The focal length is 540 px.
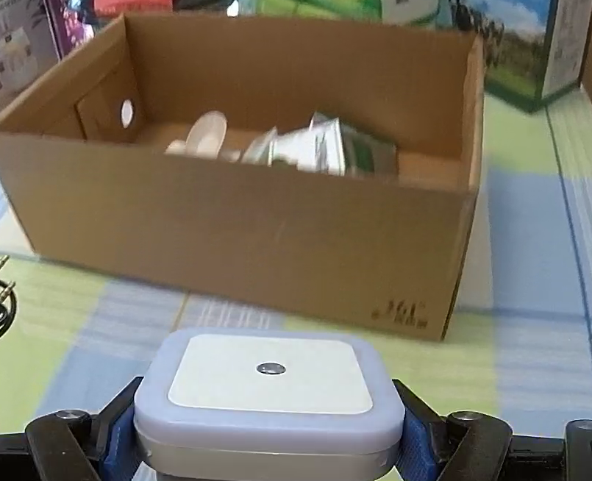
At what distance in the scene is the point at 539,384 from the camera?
329mm

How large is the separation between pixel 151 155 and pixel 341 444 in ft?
0.80

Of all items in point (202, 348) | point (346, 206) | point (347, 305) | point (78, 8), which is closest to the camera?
point (202, 348)

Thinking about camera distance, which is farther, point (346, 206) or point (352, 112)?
point (352, 112)

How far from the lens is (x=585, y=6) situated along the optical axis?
20.20 inches

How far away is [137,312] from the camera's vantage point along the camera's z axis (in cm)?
38.9

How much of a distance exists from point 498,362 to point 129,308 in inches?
10.41

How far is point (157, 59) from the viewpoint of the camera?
50.8 cm

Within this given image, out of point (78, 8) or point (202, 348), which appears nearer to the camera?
point (202, 348)

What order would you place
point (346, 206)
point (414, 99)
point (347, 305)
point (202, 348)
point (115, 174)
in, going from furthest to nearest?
point (414, 99)
point (347, 305)
point (115, 174)
point (346, 206)
point (202, 348)

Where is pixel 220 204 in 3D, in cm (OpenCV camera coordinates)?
(-4.4, -2.1, 32.1)

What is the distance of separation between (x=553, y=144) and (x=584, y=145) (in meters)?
0.04

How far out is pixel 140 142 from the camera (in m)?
0.54

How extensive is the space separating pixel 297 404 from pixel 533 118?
0.55m

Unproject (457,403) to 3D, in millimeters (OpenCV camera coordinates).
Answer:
(102, 101, 324)

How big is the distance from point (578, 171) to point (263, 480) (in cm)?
49.3

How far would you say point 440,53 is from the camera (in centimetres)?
42.6

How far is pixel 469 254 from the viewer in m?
0.41

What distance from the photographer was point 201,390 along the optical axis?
4.31 inches

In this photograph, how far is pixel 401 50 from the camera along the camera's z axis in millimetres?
436

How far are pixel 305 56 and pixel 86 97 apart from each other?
19.8cm

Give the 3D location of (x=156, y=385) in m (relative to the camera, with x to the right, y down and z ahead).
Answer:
(-0.029, 0.031, 0.111)

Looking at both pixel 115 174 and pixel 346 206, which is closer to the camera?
pixel 346 206
